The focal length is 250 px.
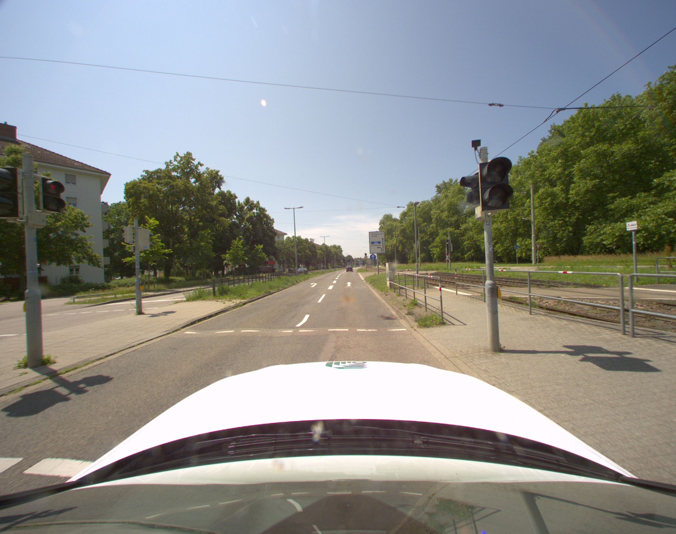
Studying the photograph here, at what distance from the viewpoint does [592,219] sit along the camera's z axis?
34.1 m

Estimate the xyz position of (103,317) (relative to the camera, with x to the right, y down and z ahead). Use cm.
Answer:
(-839, 182, 887)

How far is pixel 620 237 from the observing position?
28682mm

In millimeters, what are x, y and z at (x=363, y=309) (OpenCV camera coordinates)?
(726, 1523, 8956)

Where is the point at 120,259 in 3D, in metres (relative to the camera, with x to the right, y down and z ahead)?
(-62.67, -1.62, 71.35)

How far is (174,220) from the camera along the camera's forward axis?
29942 mm

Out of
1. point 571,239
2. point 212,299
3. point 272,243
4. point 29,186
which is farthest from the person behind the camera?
point 272,243

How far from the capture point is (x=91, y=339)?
5.38m

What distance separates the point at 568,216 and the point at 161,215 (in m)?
51.0

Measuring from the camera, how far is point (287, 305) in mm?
9974

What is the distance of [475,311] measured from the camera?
678cm

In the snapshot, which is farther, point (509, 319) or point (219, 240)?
point (219, 240)

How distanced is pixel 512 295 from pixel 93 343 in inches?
456

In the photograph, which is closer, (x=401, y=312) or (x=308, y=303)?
(x=401, y=312)

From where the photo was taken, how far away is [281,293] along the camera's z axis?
48.6 ft

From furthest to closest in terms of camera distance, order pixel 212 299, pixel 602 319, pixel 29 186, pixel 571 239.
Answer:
pixel 571 239
pixel 212 299
pixel 602 319
pixel 29 186

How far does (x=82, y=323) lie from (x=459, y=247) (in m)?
75.2

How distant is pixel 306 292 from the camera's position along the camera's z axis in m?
14.6

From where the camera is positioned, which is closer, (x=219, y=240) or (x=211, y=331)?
(x=211, y=331)

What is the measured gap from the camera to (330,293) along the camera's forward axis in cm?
1420

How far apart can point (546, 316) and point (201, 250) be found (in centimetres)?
3126

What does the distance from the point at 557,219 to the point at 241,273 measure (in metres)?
51.0

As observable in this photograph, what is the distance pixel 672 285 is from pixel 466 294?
7.32 m
